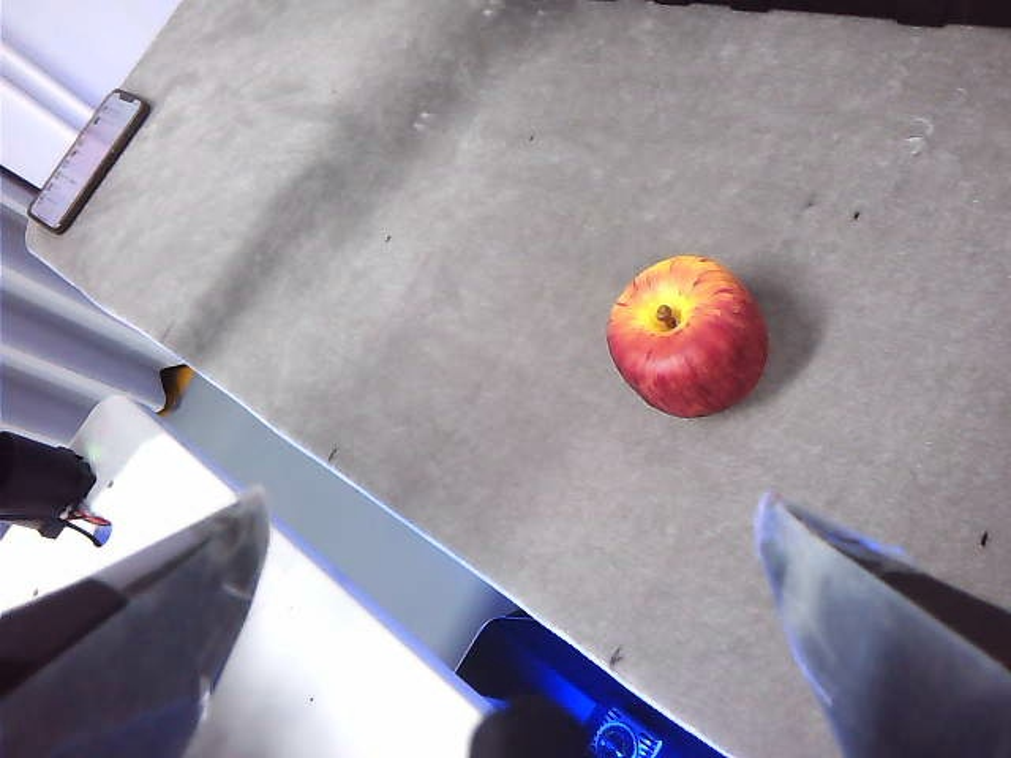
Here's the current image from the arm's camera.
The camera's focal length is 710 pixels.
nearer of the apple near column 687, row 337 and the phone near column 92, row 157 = The apple
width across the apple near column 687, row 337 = 75 millimetres
